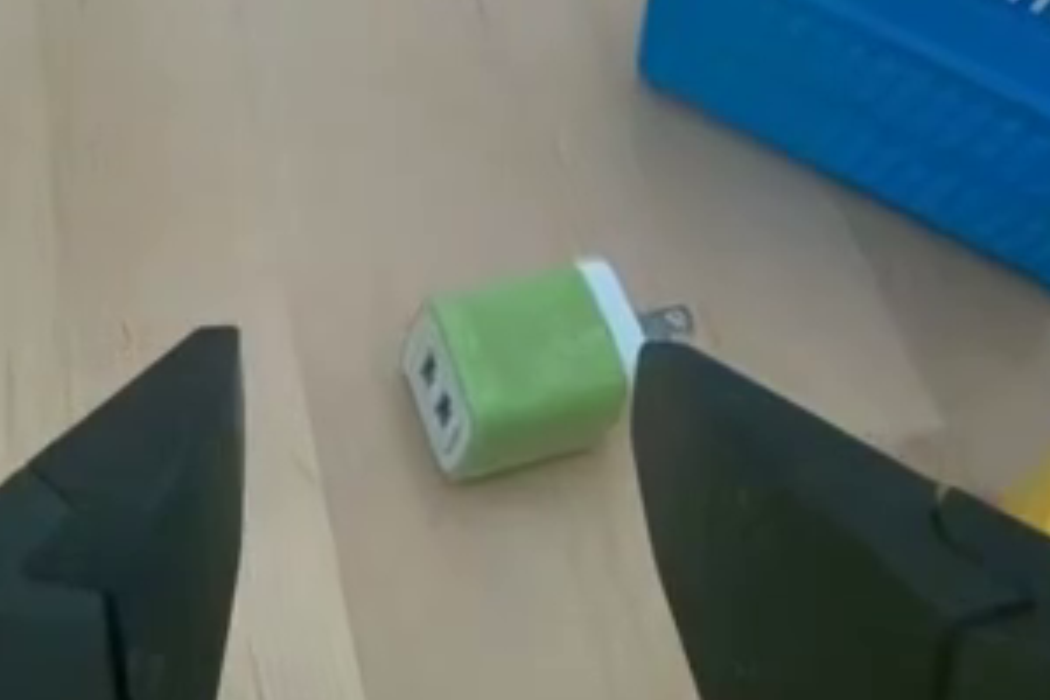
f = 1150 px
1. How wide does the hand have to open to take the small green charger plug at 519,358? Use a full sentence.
Edge to edge, the small green charger plug at 519,358 spans 3.4 centimeters.
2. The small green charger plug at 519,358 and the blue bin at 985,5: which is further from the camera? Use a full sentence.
Depth comparison of the small green charger plug at 519,358 and the blue bin at 985,5: the farther is the blue bin.
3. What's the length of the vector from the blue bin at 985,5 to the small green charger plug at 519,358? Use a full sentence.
Measured in 3D, the distance from the blue bin at 985,5 to the small green charger plug at 519,358 is 20.8 centimeters.
